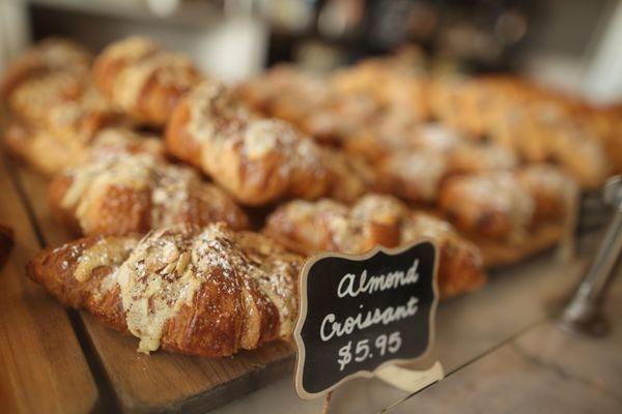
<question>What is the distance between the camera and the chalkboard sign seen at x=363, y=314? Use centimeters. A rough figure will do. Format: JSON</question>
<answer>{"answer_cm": 31}</answer>
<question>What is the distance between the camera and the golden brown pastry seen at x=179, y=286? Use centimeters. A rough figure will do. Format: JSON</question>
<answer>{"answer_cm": 30}</answer>
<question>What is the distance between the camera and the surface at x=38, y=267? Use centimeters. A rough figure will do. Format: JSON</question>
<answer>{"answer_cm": 31}</answer>
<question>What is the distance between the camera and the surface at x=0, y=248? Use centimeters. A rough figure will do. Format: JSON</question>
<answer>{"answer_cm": 32}</answer>
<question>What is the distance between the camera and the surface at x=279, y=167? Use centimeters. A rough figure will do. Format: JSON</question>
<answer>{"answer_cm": 40}</answer>
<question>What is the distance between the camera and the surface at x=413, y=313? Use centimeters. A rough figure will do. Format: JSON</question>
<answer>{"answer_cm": 33}</answer>
